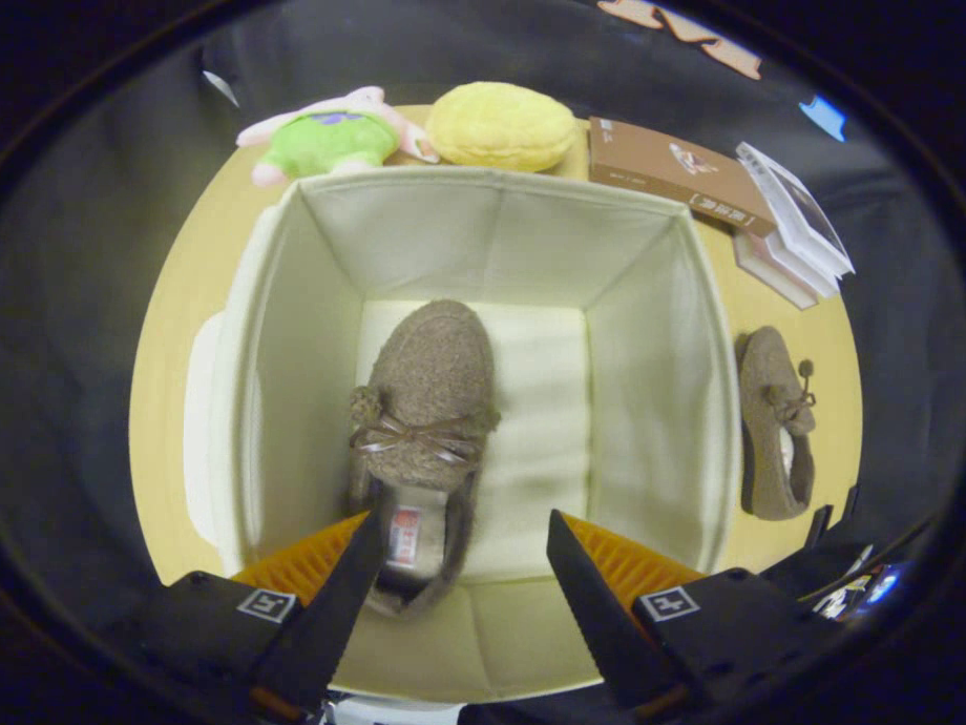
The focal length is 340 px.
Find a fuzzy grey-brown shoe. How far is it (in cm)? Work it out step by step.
Position in the image: (422, 408)
Endpoints: (351, 456), (479, 459)
Span in pixels = √((479 − 351)² + (459 − 456)²) = 128 px
Physical span ≈ 7.5 cm
Distance = focal length × physical span / span in pixels = 340 × 7.5 / 128 = 19.9 cm
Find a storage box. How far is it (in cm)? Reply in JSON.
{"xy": [572, 259], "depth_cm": 19.5}
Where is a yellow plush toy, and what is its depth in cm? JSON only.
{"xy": [474, 135], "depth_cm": 24.1}
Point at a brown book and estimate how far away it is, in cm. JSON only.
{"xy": [642, 161], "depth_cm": 29.4}
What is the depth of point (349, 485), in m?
0.22
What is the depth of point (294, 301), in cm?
14.4
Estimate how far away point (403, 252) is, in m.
0.19
